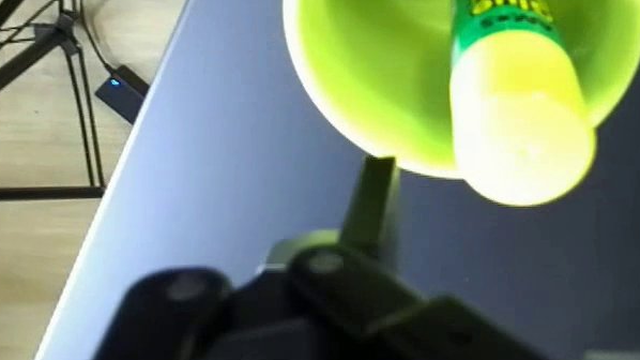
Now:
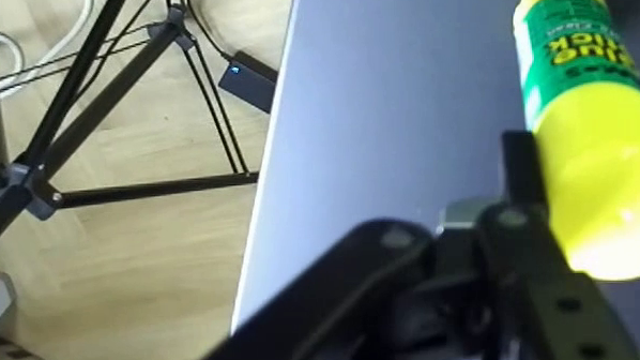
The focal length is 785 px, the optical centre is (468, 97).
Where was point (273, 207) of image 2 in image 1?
[68, 317]
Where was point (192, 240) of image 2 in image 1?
[37, 232]
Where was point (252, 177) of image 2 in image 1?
[102, 192]
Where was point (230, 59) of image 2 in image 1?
[112, 71]
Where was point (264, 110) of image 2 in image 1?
[130, 126]
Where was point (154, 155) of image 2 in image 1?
[16, 144]
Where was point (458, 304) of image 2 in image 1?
on the gripper
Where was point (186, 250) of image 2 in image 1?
[29, 240]
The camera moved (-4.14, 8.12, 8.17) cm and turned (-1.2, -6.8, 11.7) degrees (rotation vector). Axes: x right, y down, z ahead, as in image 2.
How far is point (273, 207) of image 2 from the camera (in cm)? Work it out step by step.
Same point in image 1: (68, 317)
Lens distortion: small
With the camera's turn undone = (68, 317) rotated by (1.2, 6.8, -11.7) degrees = (228, 353)
Shift in y = 353 − 207 = 146 px
Pixels from centre = 353 − 97 = 256 px
Depth = (focal length × move down − pixels from centre × move ahead) / shift = (785 × 8.12 − 256 × 8.17) / 146 = (6374.2 − 2091.52) / 146 = 4282.68 / 146 = 29.3 cm
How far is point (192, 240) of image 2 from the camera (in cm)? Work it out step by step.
Same point in image 1: (37, 232)
Lens distortion: small
With the camera's turn undone = (37, 232) rotated by (1.2, 6.8, -11.7) degrees = (184, 279)
Shift in y = 279 − 240 = 39 px
Pixels from centre = 279 − 97 = 182 px
Depth = (focal length × move down − pixels from centre × move ahead) / shift = (785 × 8.12 − 182 × 8.17) / 39 = (6374.2 − 1486.94) / 39 = 4887.26 / 39 = 125.3 cm
